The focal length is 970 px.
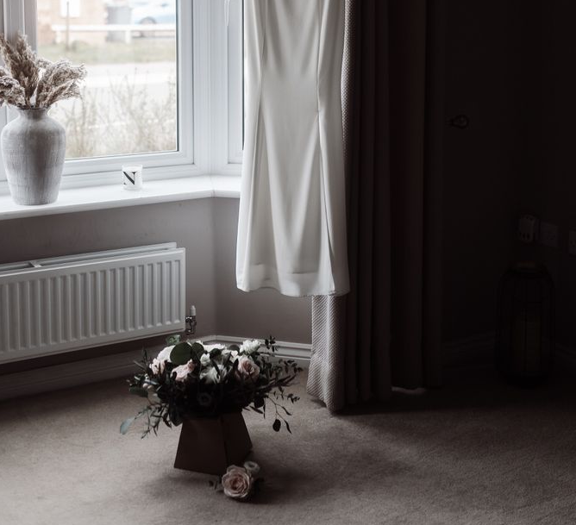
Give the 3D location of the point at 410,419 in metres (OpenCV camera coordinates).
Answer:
(0.42, 0.54, 3.36)

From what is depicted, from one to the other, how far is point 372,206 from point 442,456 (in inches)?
33.8

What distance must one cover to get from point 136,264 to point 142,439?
663mm

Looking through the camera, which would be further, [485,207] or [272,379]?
[485,207]

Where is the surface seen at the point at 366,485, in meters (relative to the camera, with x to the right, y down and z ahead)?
(0.24, 0.67, 2.90)

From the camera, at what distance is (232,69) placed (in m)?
3.77

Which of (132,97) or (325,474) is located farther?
(132,97)

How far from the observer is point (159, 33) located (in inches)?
146

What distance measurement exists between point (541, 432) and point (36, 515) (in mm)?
1654

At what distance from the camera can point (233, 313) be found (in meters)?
3.84

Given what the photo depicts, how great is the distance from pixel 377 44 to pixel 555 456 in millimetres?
1462

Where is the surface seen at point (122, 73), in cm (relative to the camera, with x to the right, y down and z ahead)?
(-62, -71, 368)

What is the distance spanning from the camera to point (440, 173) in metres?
3.45

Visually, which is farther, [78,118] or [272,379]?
[78,118]

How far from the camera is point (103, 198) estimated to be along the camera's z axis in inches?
138

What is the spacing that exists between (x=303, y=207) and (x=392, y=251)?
0.43 metres

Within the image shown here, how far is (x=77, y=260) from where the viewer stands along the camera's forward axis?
11.4ft

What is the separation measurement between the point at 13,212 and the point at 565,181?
2.04 meters

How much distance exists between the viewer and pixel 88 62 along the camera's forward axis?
3.61m

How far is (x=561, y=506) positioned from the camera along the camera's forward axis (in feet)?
9.15

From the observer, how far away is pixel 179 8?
3695mm
